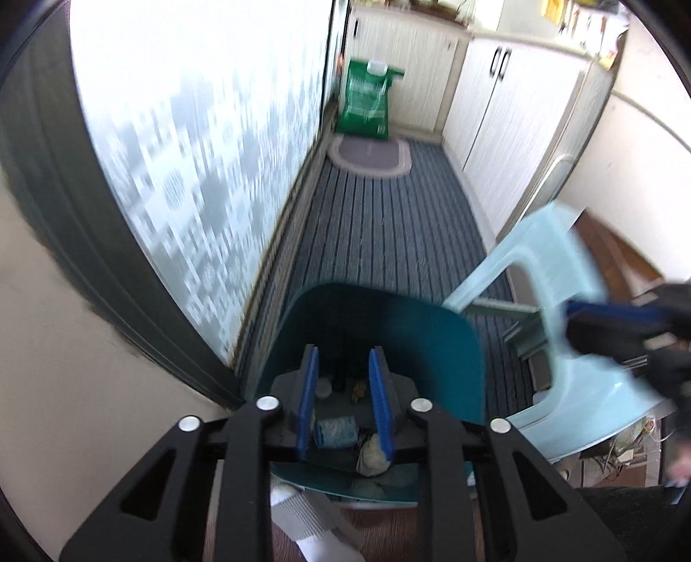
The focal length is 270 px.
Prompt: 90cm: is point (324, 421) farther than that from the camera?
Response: No.

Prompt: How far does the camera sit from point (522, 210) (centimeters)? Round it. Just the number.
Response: 60

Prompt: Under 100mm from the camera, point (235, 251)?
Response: No.

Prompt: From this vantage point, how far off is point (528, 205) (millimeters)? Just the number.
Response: 576

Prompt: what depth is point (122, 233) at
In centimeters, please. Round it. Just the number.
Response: 12

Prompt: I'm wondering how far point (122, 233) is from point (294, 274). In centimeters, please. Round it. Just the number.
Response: 54

